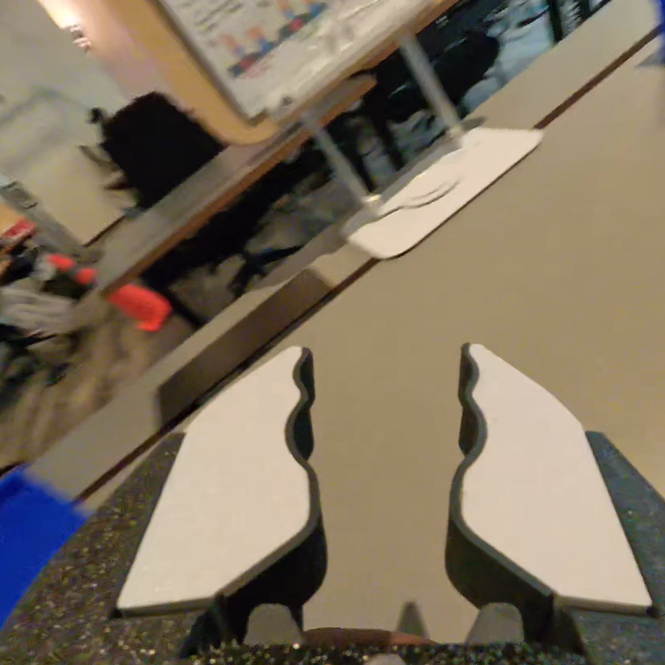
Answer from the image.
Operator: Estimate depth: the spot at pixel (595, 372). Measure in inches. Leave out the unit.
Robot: 9.7
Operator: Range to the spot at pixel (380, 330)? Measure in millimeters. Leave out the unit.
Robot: 402
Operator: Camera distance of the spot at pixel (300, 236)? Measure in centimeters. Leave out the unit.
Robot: 306.7
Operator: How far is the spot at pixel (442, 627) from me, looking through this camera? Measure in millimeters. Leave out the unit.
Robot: 194
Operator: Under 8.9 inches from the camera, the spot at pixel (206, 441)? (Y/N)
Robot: Y
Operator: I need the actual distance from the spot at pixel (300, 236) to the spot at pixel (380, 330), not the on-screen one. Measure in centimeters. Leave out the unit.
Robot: 274.1
